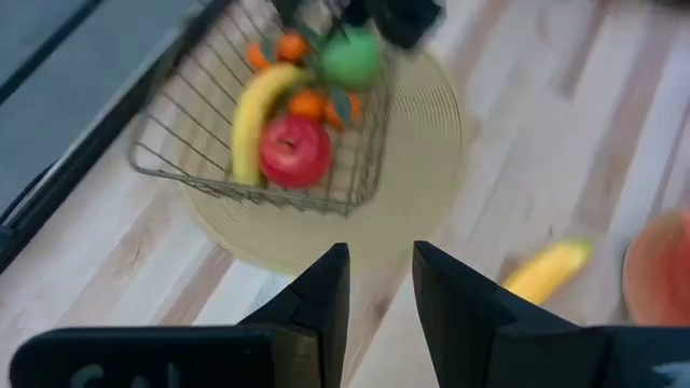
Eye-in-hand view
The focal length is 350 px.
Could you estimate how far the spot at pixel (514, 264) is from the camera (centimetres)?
It's 39 cm away.

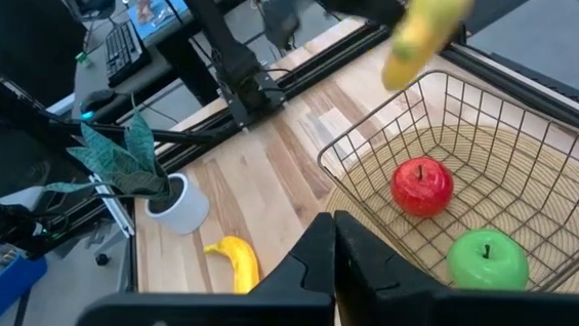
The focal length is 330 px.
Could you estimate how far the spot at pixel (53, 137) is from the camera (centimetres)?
It's 62 cm away.

